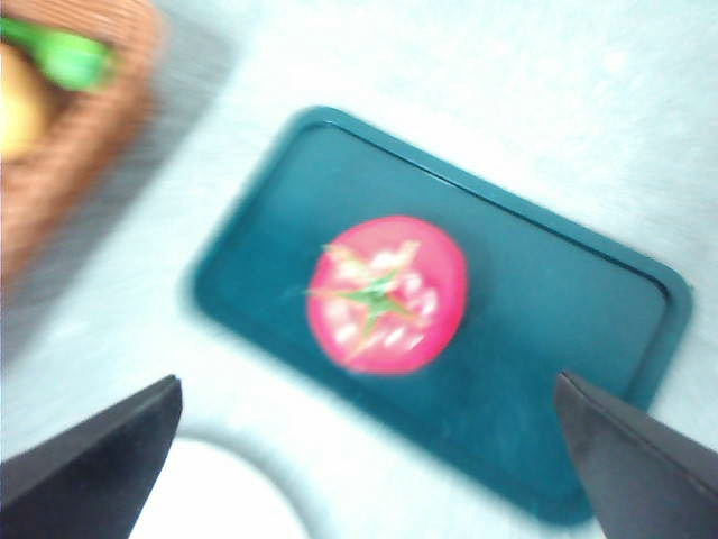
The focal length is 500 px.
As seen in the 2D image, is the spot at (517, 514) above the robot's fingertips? no
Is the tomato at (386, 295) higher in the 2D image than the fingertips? yes
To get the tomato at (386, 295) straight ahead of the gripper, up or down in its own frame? down
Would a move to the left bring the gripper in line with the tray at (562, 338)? no
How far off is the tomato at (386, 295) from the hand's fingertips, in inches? 4.4 inches
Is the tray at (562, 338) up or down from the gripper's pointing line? down
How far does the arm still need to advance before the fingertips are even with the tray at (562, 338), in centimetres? 14.7 centimetres
